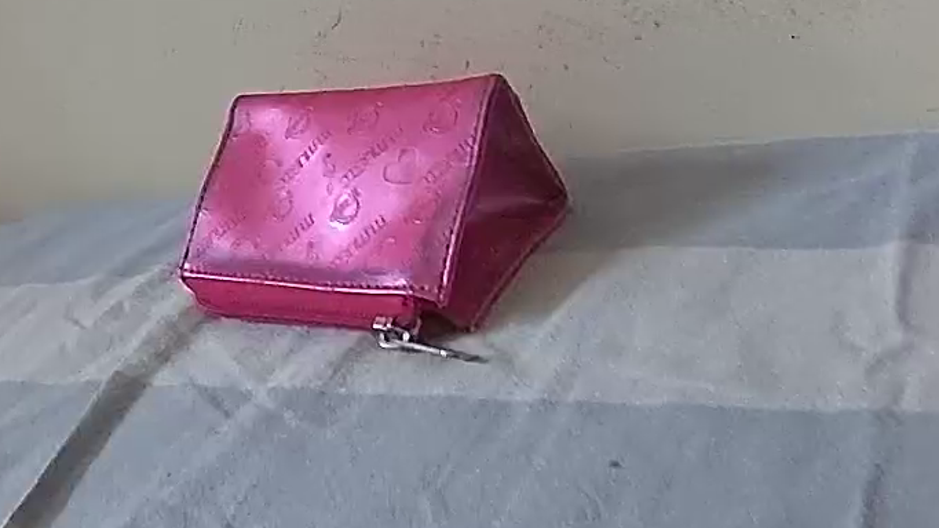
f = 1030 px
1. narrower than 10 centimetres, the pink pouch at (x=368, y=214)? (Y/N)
Y.
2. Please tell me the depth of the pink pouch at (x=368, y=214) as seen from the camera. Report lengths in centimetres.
About 26.7 centimetres.
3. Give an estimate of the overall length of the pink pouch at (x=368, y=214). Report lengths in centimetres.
About 10.6 centimetres.
